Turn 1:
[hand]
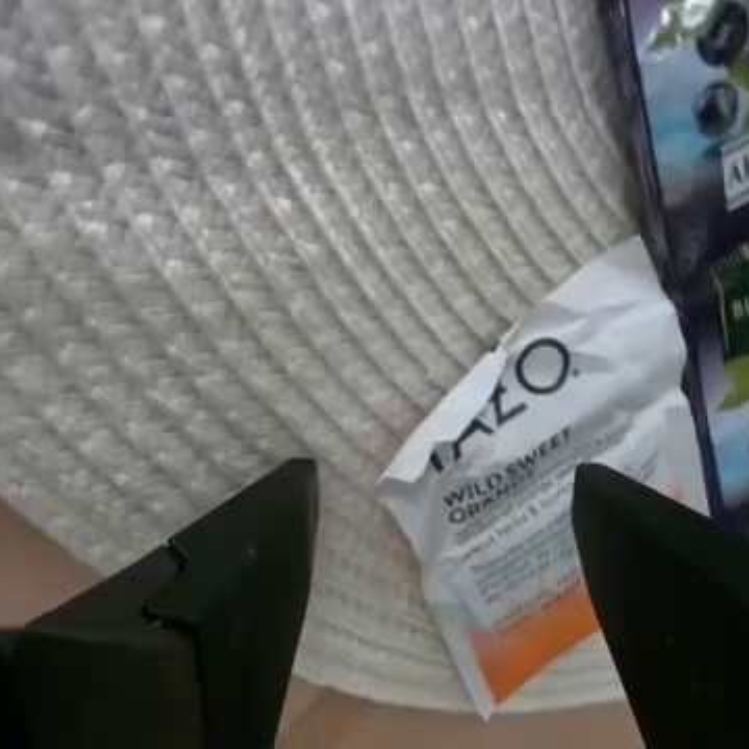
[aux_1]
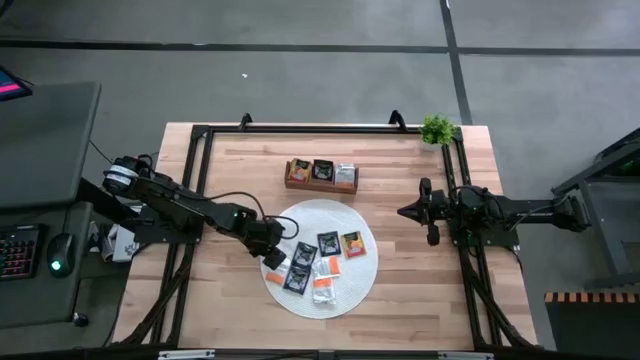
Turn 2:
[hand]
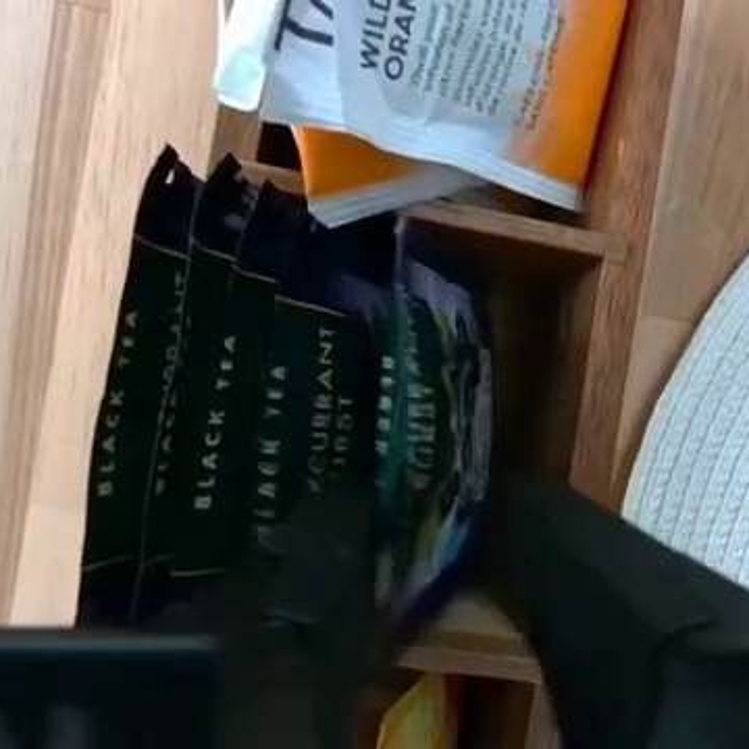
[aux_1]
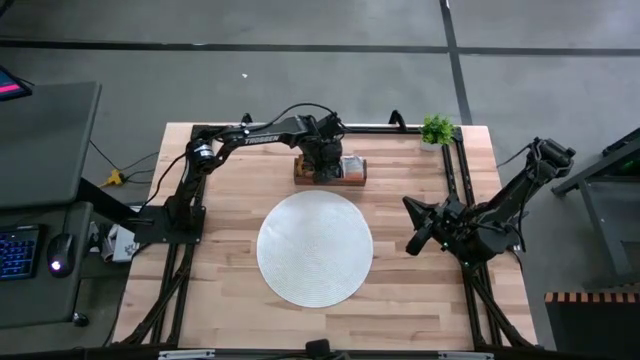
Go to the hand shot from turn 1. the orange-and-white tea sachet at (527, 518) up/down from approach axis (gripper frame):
down 0.016 m
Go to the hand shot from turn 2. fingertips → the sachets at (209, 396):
0.043 m
